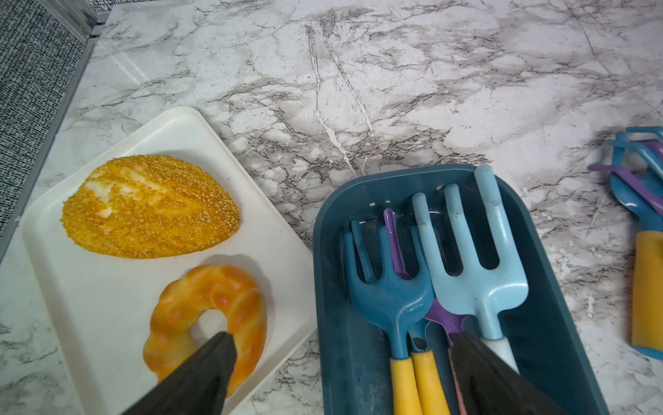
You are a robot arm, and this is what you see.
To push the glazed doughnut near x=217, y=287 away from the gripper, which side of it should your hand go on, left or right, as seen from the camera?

right

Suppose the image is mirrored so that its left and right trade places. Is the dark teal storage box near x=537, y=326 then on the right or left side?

left

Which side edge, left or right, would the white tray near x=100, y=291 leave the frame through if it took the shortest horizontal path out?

left

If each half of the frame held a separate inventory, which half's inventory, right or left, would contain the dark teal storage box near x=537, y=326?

right

